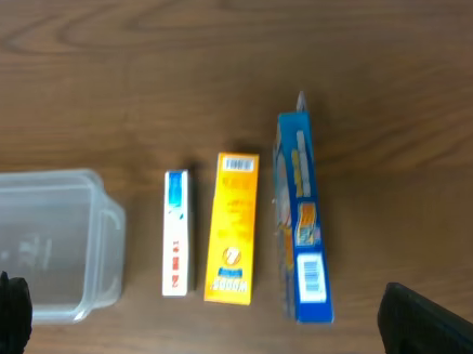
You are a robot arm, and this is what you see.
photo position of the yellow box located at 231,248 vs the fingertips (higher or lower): higher
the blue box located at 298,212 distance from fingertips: 7.7 inches
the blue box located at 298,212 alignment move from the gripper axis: right by 2.8 inches / down by 2.6 inches
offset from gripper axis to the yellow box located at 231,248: right by 0.9 inches / down by 4.6 inches
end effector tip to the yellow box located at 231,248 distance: 9.0 inches
